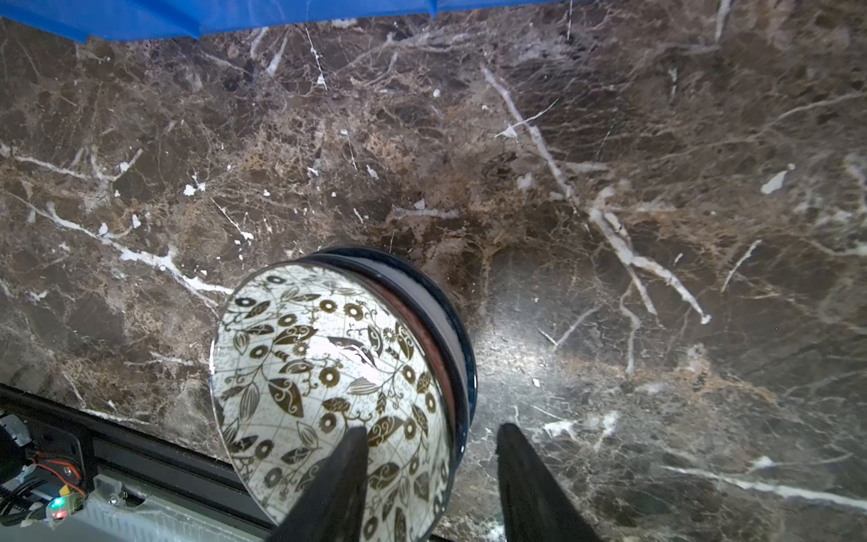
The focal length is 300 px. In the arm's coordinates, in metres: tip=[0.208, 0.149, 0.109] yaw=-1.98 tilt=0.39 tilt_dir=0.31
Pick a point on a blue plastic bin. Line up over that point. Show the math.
Blue plastic bin: at (109, 19)
Going straight down, the gripper lands at: (439, 418)
Offset right in the picture ≈ -0.216 m
Offset up in the picture ≈ 0.172 m
Picture right, in the arm's axes = (cos(yaw), sin(yaw)) = (cos(-1.98), sin(-1.98)) = (-0.398, -0.917)
Picture up, in the arm's axes = (-sin(yaw), cos(yaw)) = (0.917, -0.398)
Move = offset right × picture right + offset up × picture up = -0.216 × (-0.398, -0.917) + 0.172 × (0.917, -0.398) = (0.244, 0.130) m
Goal = tip + move = (0.208, 0.149) + (0.244, 0.130) = (0.452, 0.279) m
Distance to move = √(0.244² + 0.130²) = 0.276 m
Lined up to begin with (within 0.02 m)? 0.276 ≥ 0.02, so no
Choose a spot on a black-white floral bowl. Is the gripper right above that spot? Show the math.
Black-white floral bowl: at (341, 348)
Going straight down, the gripper lands at: (439, 418)
Offset right in the picture ≈ -0.068 m
Offset up in the picture ≈ -0.004 m
Picture right, in the arm's axes = (cos(yaw), sin(yaw)) = (cos(-1.98), sin(-1.98)) = (-0.398, -0.917)
Picture up, in the arm's axes = (-sin(yaw), cos(yaw)) = (0.917, -0.398)
Move = offset right × picture right + offset up × picture up = -0.068 × (-0.398, -0.917) + (-0.004) × (0.917, -0.398) = (0.023, 0.064) m
Goal = tip + move = (0.208, 0.149) + (0.023, 0.064) = (0.231, 0.213) m
Distance to move = √(0.023² + 0.064²) = 0.068 m
Lined up (within 0.02 m)? 0.068 ≥ 0.02, so no
